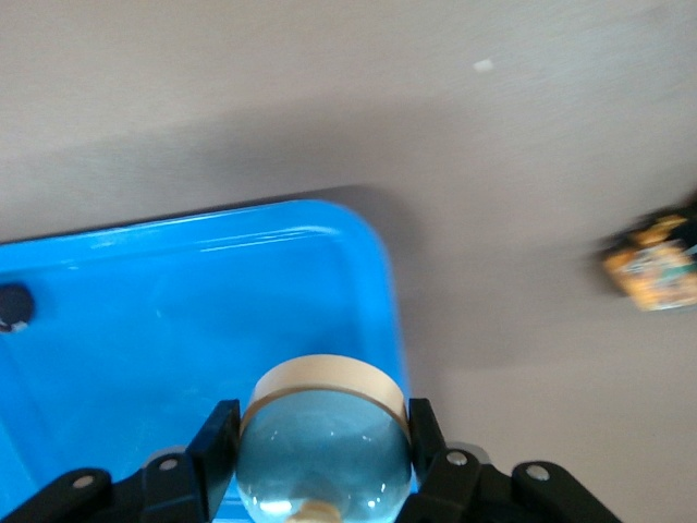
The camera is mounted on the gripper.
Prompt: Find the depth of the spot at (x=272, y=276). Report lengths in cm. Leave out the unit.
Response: 23.9

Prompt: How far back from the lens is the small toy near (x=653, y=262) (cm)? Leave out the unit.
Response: 18.4

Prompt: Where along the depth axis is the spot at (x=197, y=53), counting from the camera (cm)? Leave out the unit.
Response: 20.8

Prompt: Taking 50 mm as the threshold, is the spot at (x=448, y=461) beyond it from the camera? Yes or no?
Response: yes

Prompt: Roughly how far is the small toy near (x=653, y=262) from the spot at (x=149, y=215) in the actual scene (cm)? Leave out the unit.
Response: 25.7

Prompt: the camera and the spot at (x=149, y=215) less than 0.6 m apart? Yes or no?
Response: yes

